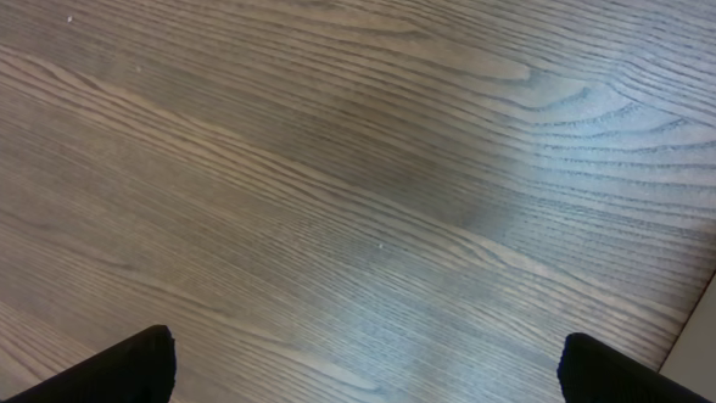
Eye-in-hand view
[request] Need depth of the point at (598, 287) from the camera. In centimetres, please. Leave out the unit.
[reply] 27.8
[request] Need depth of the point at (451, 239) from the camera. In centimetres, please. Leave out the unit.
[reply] 30.1
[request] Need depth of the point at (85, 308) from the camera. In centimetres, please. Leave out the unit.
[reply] 42.7
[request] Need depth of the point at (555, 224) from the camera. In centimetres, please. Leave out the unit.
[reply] 27.8
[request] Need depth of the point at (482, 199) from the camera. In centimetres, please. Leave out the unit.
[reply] 28.9
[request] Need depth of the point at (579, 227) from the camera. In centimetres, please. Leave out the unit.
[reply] 27.4
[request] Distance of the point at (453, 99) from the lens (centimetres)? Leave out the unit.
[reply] 28.1
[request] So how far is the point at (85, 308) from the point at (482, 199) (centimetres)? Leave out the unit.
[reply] 42.3
